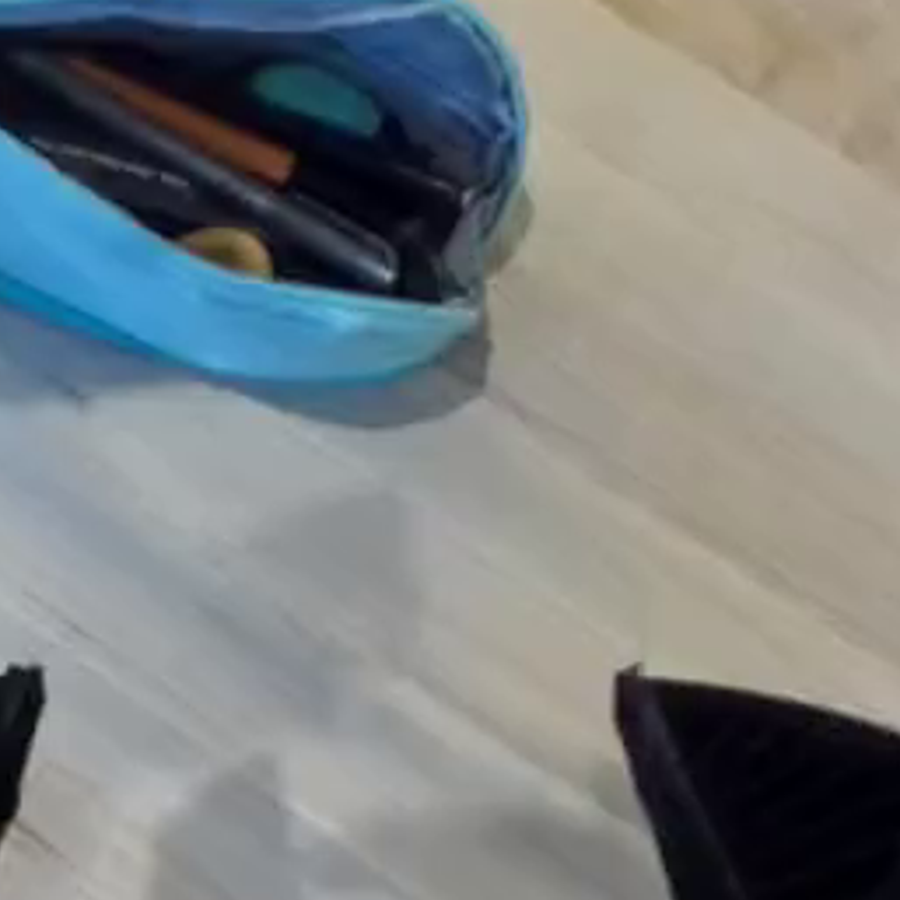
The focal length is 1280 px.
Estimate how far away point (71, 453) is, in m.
0.425
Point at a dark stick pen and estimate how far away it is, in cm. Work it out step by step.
Location: (327, 236)
Edges: (14, 53), (398, 277)
Size in pixels = √((398 − 14)² + (277 − 53)²) = 445 px
Actual size ≈ 13.1 cm
Depth = focal length × actual size ÷ size in pixels = 1280 × 13.1 ÷ 445 = 37.7 cm
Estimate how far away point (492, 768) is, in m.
0.410
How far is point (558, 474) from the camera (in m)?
0.419
